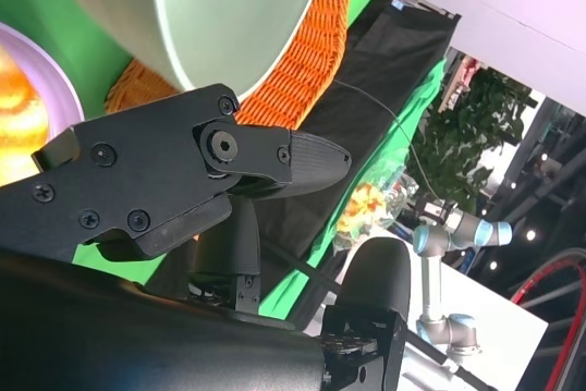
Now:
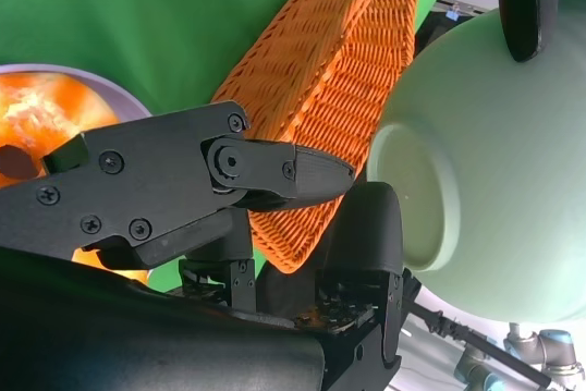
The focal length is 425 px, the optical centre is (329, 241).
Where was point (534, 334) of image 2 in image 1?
[443, 317]
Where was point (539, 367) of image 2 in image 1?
[444, 347]
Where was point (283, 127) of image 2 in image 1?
hidden
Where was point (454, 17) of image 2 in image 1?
[399, 7]
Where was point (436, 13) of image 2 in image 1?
out of view
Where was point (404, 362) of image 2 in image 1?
hidden
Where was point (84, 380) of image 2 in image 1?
on the gripper
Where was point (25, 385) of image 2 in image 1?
on the gripper
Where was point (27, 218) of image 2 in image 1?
on the gripper
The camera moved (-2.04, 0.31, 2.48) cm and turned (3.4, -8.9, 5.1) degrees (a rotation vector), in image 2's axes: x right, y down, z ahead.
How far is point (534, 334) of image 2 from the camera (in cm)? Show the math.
Match in image 1: (443, 317)
Lens distortion: small
Corrected for the turn = (443, 317) rotated by (-3.4, 8.9, -5.1) degrees = (527, 334)
Shift in x = 527 − 534 = -7 px, too small to triangulate
Depth ≈ 164.1 cm
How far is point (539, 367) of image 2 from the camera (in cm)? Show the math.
Match in image 1: (444, 347)
Lens distortion: small
Corrected for the turn = (444, 347) rotated by (-3.4, 8.9, -5.1) degrees = (532, 367)
Shift in x = 532 − 539 = -7 px, too small to triangulate
Depth ≈ 165.4 cm
